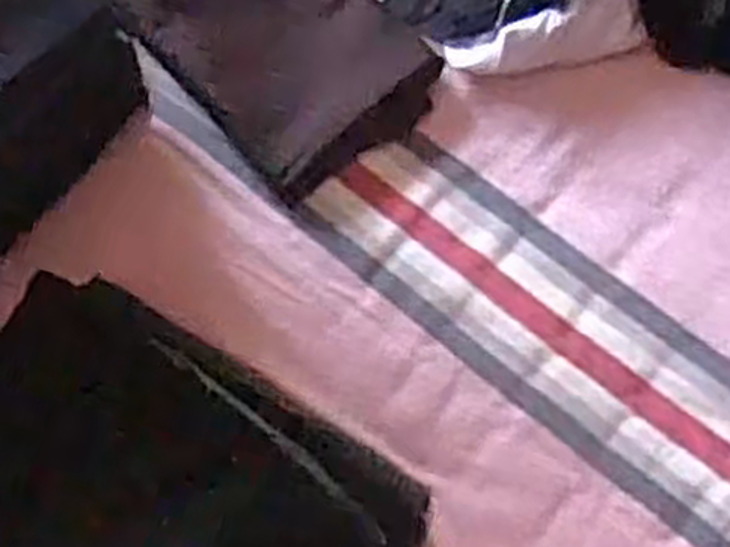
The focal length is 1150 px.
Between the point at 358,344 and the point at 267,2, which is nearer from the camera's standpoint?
the point at 358,344

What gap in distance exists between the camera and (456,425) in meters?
0.838

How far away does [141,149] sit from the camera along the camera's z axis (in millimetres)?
906

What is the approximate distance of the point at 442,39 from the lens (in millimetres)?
921

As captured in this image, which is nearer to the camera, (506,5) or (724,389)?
(724,389)

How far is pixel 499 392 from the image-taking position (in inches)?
33.09

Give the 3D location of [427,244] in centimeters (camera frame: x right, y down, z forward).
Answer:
(4.7, -2.3, 88.4)

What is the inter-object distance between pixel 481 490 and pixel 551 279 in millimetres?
165

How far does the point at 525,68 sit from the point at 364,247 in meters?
0.195

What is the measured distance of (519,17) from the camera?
895 mm

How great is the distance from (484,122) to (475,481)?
0.278 meters

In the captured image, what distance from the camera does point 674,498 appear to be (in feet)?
2.681

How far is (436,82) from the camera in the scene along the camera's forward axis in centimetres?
91.6

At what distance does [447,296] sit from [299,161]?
156mm

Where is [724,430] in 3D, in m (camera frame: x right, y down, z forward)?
(0.248, 0.106, 0.831)

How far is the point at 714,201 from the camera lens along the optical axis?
2.925ft

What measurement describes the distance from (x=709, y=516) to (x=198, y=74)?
1.634ft

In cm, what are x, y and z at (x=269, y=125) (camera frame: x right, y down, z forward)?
(-7.6, -11.8, 91.2)

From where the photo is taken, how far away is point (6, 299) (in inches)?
33.28

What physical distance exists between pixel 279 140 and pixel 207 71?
0.085 meters
